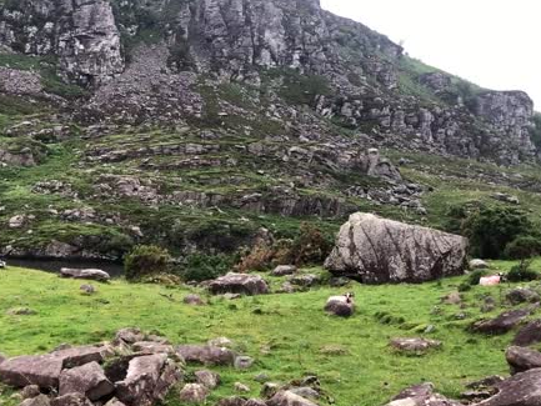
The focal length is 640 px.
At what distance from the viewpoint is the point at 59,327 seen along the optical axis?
30.8 metres

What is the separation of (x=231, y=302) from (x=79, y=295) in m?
9.93

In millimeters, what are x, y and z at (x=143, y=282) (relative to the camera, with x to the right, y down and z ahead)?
(-10823, 6803, 53656)

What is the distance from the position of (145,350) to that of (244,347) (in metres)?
6.06

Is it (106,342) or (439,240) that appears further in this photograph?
(439,240)

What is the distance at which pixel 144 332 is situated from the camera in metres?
29.2

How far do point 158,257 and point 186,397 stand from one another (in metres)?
40.4

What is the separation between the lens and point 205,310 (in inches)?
1524

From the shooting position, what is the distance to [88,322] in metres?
32.4

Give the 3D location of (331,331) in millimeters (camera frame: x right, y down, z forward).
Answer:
(3164, 6711, 33702)

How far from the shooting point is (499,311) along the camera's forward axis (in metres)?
34.0

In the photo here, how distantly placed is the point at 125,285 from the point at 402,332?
24.2 meters

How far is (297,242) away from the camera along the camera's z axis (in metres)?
63.6

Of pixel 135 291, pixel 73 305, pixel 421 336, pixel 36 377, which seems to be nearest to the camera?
pixel 36 377

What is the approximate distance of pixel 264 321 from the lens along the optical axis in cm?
3558

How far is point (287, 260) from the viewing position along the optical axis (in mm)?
62702

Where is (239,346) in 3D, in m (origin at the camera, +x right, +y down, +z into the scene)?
(-1.40, 6.38, 28.35)

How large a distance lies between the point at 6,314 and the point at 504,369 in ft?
81.5

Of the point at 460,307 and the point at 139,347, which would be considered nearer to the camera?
the point at 139,347

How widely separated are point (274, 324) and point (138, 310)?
8067 millimetres

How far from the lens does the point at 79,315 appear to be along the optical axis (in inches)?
1356

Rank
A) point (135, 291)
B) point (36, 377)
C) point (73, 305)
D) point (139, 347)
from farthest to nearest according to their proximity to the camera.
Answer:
point (135, 291), point (73, 305), point (139, 347), point (36, 377)

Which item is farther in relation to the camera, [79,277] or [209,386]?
[79,277]
